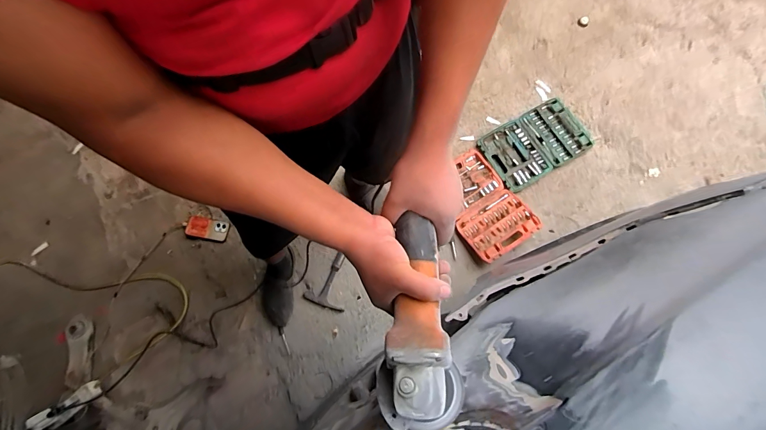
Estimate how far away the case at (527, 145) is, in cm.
137.6
